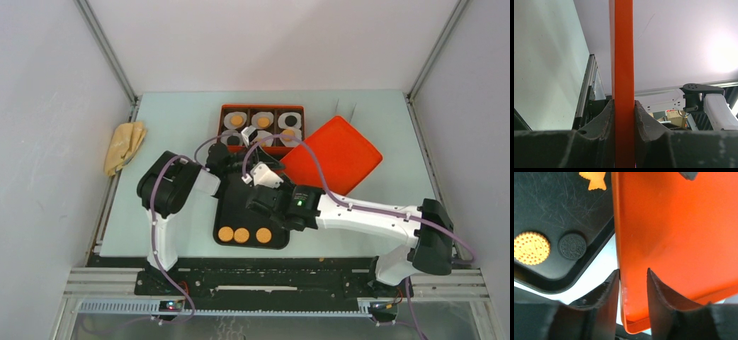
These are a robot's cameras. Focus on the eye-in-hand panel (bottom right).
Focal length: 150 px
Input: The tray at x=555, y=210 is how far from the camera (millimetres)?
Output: 232
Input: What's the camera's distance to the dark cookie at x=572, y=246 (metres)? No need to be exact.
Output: 0.24
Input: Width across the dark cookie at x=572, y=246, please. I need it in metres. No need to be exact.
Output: 0.04
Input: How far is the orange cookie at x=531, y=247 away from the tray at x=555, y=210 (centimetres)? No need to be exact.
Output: 7
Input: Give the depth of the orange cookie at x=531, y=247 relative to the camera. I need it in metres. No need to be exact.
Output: 0.22
